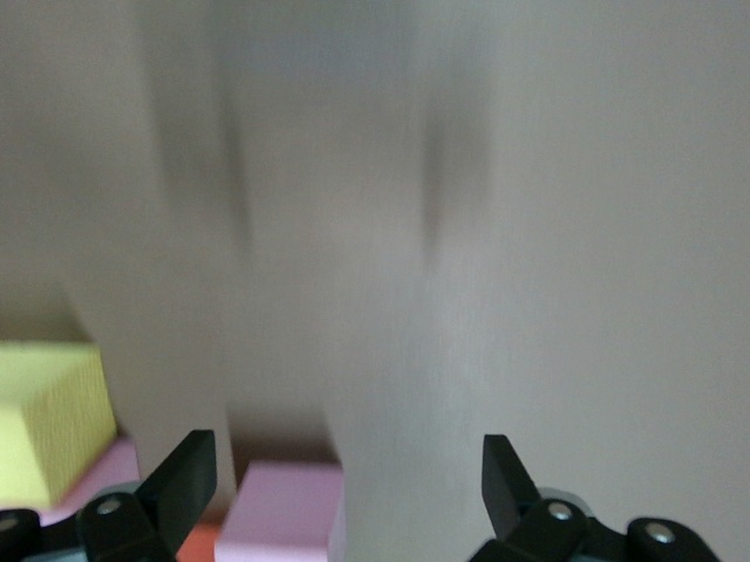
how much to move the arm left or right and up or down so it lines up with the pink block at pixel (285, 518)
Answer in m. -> left 0.041, down 0.074
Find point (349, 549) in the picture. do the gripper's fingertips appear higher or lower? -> higher
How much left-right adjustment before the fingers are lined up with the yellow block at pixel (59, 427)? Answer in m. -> left 0.158
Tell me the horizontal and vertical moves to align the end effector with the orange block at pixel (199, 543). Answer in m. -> left 0.113, down 0.128
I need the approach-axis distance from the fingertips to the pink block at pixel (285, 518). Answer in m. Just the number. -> 0.079
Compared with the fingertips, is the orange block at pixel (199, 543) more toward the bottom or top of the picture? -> bottom
